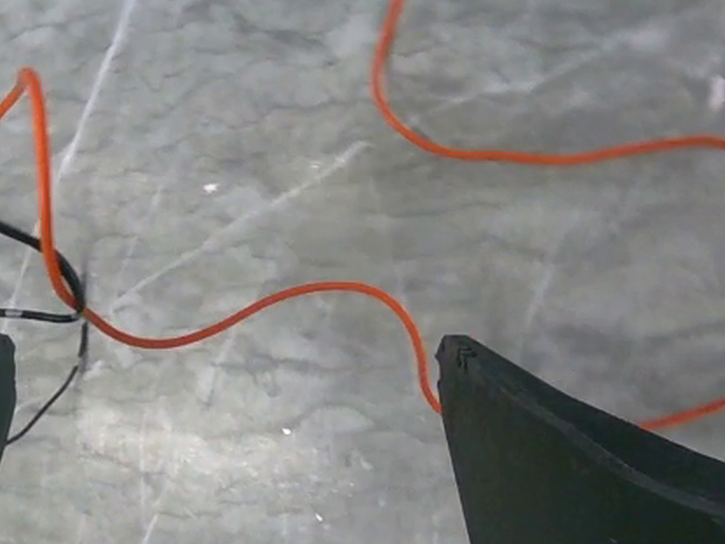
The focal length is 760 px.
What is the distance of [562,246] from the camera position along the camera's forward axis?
196 millimetres

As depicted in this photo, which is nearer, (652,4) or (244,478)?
(652,4)

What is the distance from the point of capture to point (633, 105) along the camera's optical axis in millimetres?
190

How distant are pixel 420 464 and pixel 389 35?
11.5 centimetres

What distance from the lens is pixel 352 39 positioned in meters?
0.204

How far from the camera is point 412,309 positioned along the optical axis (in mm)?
206

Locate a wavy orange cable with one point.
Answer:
(579, 161)

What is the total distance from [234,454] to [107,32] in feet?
0.437

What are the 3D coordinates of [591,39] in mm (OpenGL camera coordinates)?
(54, 56, -191)

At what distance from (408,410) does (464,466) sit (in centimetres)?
7.2

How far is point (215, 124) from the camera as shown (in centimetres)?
21.5

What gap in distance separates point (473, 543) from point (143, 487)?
5.23 inches

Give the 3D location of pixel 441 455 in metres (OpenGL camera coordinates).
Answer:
(0.020, -0.049, -0.208)

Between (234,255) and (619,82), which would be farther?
(234,255)

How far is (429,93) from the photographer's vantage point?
201 millimetres

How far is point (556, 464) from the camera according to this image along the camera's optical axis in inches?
3.77

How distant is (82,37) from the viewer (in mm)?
223
